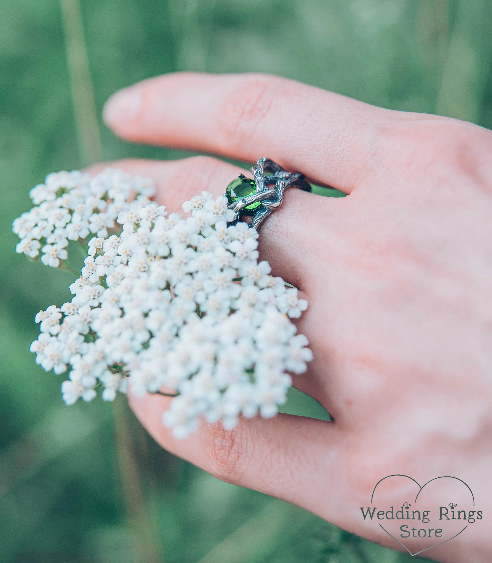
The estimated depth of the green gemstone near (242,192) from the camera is 12.1 centimetres.
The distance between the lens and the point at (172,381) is 9.6 centimetres.
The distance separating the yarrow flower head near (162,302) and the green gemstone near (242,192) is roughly 3.6 centimetres.
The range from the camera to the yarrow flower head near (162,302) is 10.3 centimetres.
